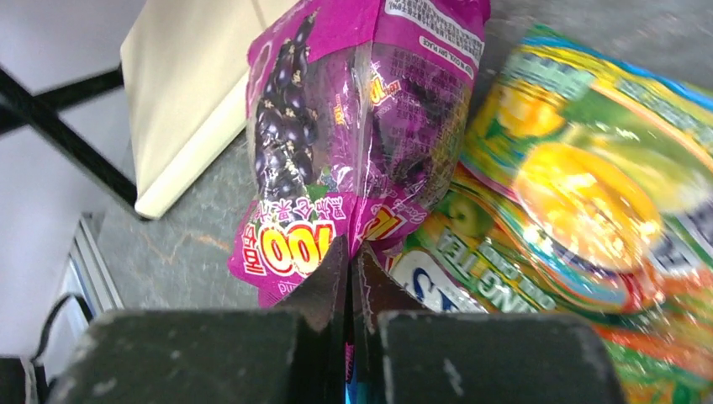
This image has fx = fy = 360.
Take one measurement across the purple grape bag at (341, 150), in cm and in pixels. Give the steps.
True size: about 9.4 cm
Opposite edges: (249, 142), (456, 160)
Size in pixels = sqrt((456 - 249)^2 + (160 - 142)^2) = 208 px
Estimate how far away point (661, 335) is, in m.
0.113
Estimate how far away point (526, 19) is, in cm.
17.7
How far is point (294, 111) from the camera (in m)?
0.150
